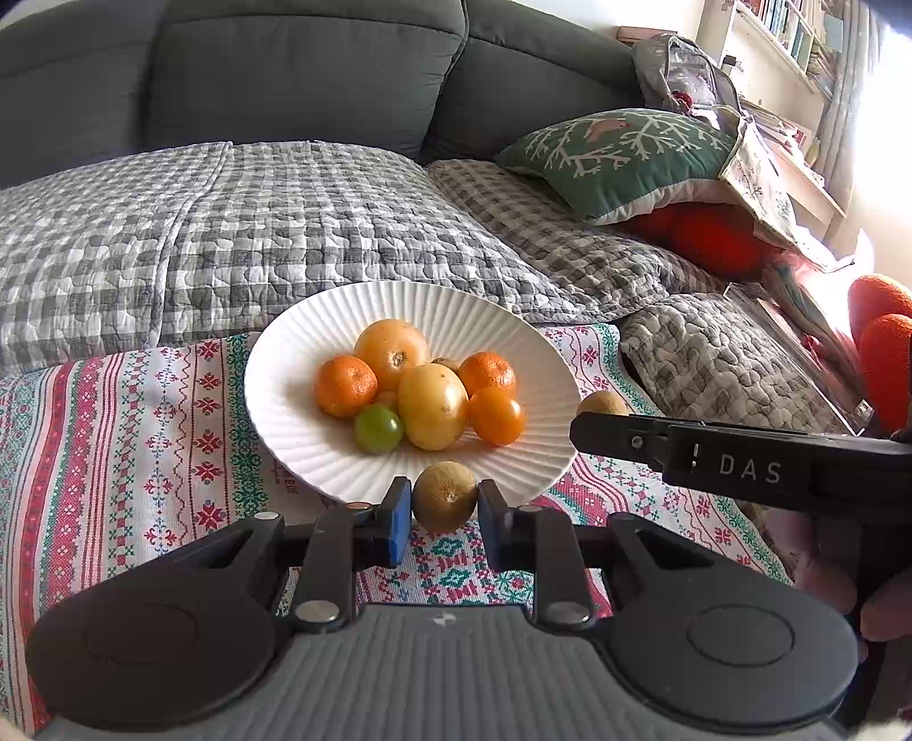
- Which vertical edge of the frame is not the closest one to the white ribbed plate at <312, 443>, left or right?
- Right.
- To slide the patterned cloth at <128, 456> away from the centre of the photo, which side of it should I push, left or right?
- Right.
